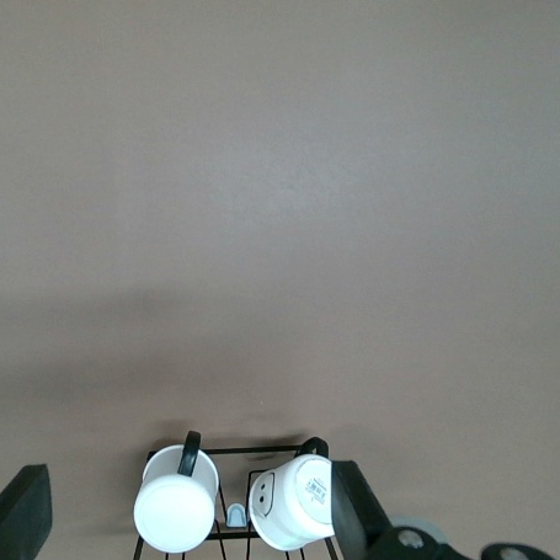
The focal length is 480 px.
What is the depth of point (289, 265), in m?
0.62
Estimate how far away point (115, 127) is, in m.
0.59
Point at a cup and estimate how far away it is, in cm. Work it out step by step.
Pixel: (175, 501)
Edges: (141, 487), (216, 496)
Span in the image = √((216 − 141)² + (496 − 487)²) = 76 px
Physical span ≈ 8.3 cm
Distance from the camera = focal length × physical span / span in the image = 480 × 8.3 / 76 = 52.4 cm
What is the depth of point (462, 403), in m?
0.65
